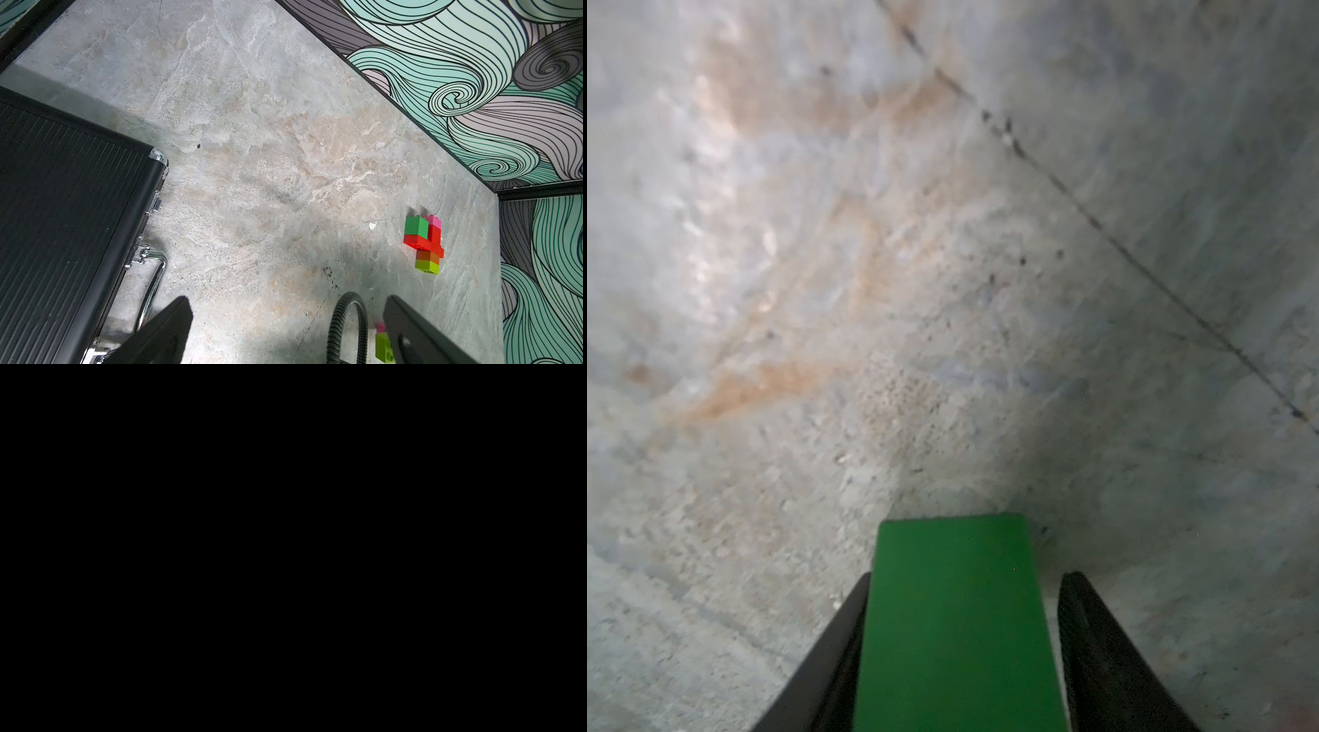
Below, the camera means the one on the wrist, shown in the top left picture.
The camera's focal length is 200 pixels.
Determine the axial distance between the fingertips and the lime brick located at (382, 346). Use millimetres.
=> 121
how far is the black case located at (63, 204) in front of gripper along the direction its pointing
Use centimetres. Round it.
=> 9
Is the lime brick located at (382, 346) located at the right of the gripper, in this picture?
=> yep
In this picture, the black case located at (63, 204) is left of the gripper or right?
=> left
